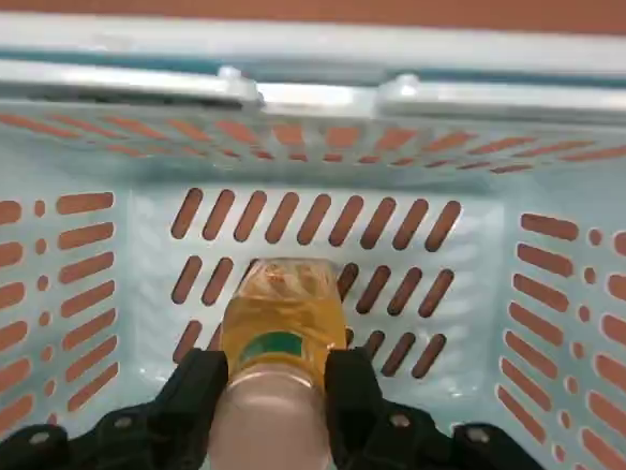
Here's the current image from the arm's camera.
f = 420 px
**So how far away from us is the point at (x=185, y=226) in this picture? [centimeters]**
Looks like 28.4cm.

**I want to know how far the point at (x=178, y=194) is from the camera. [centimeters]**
The point at (x=178, y=194) sits about 28.0cm away.

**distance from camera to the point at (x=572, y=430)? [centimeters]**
That's 21.1cm.

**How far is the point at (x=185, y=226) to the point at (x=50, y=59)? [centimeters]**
I get 18.9cm.

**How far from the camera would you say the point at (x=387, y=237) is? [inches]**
It's about 11.2in away.

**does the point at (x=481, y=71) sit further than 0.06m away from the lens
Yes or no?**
yes

